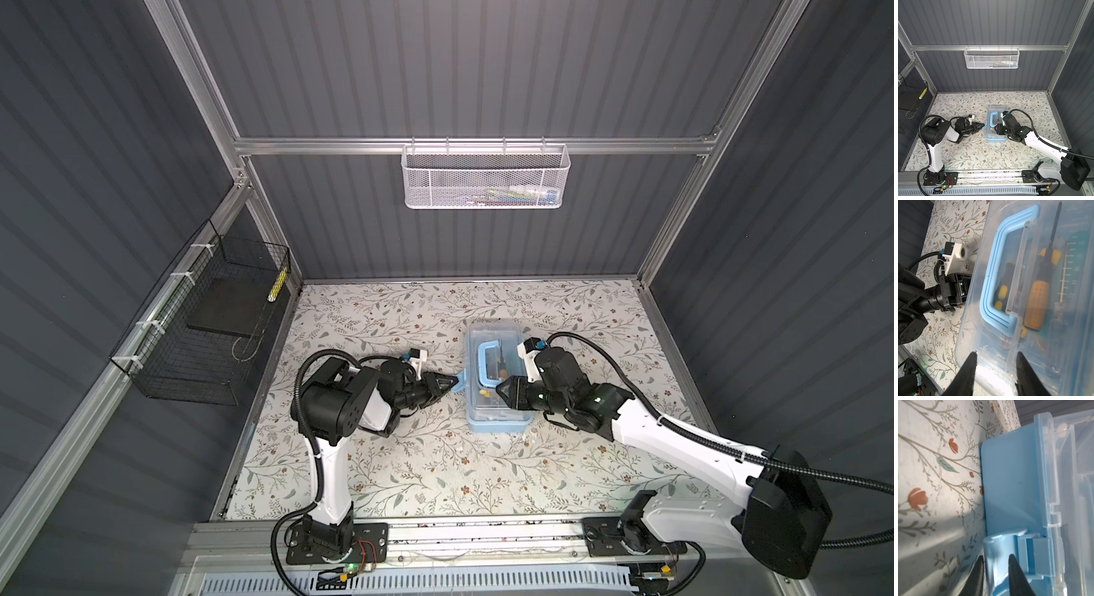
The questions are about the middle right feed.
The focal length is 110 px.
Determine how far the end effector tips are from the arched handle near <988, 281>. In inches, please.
3.1 inches

